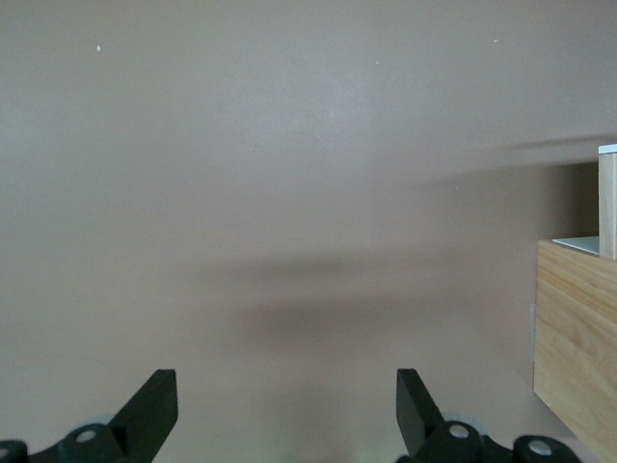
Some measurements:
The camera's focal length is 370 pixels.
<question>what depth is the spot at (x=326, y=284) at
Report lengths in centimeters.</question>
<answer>I'd estimate 59.5 centimeters.</answer>
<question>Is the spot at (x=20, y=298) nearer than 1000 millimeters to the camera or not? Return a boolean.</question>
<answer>True</answer>
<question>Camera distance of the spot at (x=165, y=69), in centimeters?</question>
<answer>It's roughly 53.9 centimeters from the lens.</answer>
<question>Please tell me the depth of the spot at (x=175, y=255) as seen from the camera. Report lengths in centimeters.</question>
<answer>59.1 centimeters from the camera.</answer>
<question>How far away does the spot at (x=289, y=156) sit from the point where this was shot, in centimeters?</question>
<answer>Looks like 55.7 centimeters.</answer>
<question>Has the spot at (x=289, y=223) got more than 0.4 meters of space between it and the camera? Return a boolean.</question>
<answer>True</answer>
